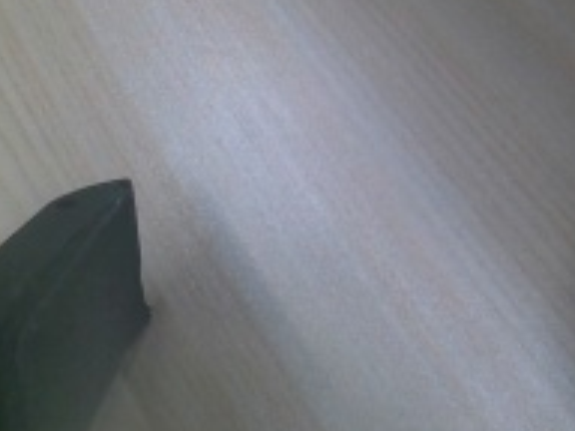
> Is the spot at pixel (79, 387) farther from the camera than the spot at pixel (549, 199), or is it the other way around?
It's the spot at pixel (549, 199).
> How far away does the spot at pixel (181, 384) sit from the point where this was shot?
I'd estimate 10.1 cm.
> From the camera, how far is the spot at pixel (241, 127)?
Somewhere near 12.0 cm.
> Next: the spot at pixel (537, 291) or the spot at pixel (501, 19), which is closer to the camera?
The spot at pixel (537, 291) is nearer.
